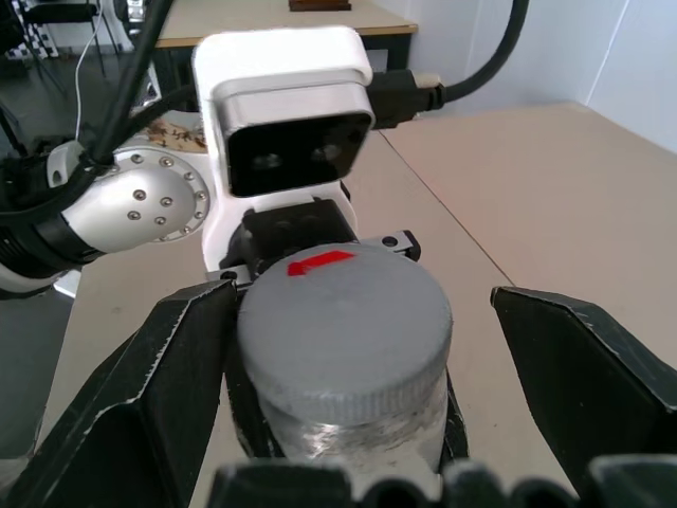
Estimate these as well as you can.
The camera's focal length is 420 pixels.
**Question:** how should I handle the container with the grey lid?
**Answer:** Keep upright, hold it steady

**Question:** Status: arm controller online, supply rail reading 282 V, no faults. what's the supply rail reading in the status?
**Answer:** The supply rail reads 282 V.

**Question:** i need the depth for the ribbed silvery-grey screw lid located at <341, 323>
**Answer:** Depth: 8.7 cm.

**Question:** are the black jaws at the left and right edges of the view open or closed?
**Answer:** Open, spread wide apart

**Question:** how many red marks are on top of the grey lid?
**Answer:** There is one red mark on the lid.

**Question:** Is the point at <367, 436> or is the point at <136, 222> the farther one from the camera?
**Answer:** The point at <136, 222>, I'd say.

